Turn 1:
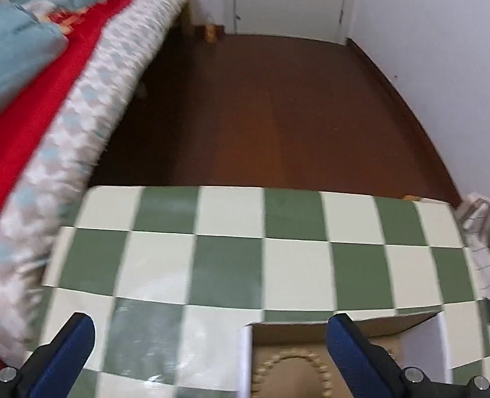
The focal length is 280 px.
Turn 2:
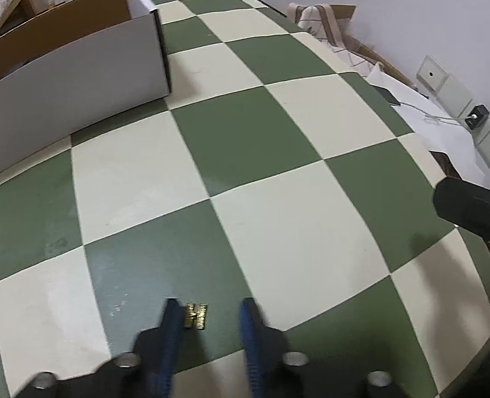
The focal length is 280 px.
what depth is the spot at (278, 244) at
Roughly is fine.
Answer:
Around 14 cm
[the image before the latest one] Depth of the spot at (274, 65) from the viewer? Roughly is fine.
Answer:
Around 151 cm
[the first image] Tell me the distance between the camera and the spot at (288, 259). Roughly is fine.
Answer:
Around 29 cm
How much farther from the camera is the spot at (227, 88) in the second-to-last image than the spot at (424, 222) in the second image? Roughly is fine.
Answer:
116 cm
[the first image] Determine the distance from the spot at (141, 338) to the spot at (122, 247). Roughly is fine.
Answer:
Around 11 cm
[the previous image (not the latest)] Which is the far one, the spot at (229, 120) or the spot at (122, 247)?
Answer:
The spot at (229, 120)
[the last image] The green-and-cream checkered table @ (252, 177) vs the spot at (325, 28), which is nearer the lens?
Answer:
The green-and-cream checkered table @ (252, 177)
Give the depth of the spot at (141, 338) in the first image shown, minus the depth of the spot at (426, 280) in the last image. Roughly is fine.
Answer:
9 cm
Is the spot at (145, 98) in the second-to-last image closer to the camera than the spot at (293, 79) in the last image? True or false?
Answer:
False
